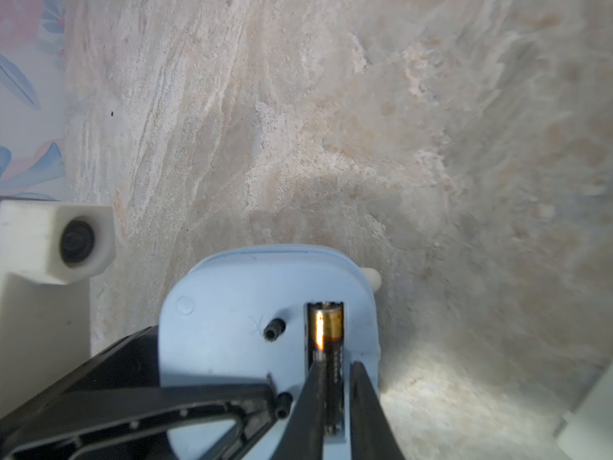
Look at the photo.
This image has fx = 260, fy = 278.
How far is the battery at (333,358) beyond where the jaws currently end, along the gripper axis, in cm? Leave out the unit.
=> 1.2
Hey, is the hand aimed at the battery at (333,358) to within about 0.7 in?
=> Yep.
